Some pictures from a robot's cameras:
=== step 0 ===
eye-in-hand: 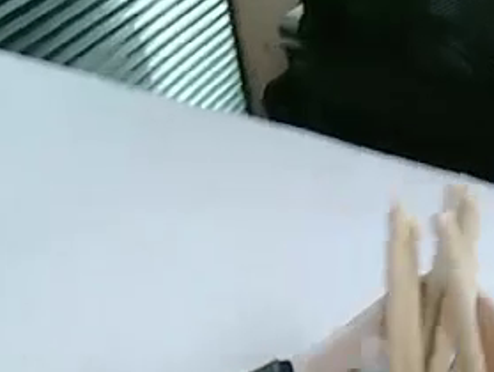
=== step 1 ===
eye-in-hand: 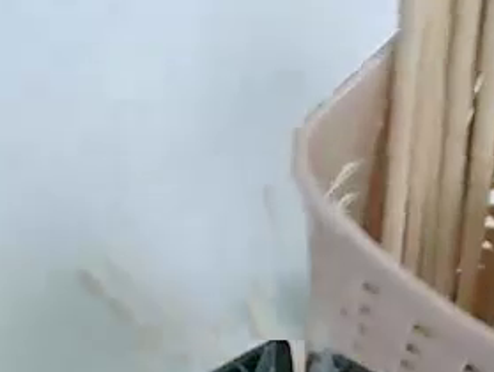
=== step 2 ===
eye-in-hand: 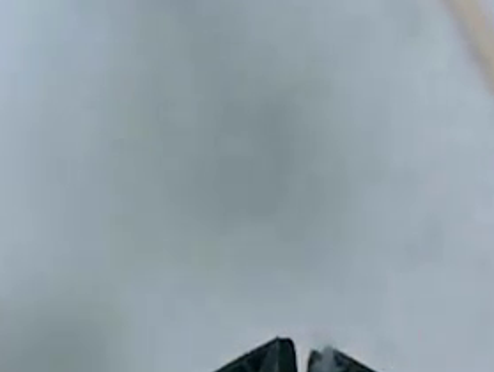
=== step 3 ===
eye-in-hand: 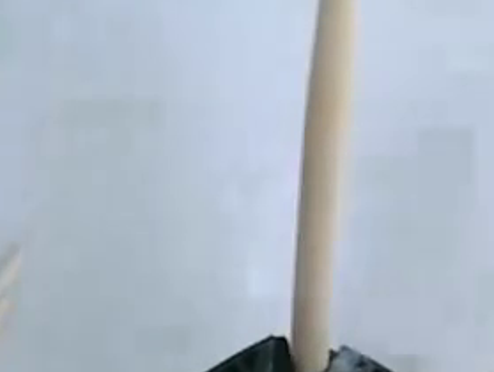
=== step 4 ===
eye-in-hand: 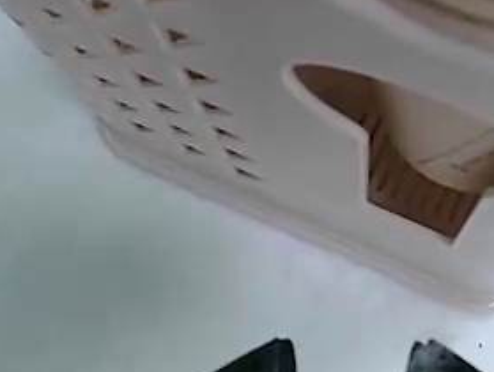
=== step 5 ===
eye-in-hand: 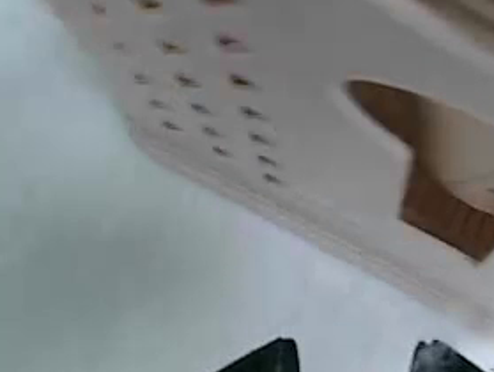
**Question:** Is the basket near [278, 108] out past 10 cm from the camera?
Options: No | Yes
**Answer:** Yes

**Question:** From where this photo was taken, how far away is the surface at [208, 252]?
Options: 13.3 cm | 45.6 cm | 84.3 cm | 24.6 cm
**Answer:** 24.6 cm

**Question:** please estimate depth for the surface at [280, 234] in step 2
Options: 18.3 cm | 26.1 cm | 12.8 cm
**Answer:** 18.3 cm

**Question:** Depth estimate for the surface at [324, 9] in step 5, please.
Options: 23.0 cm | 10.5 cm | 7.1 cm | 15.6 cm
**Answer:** 10.5 cm

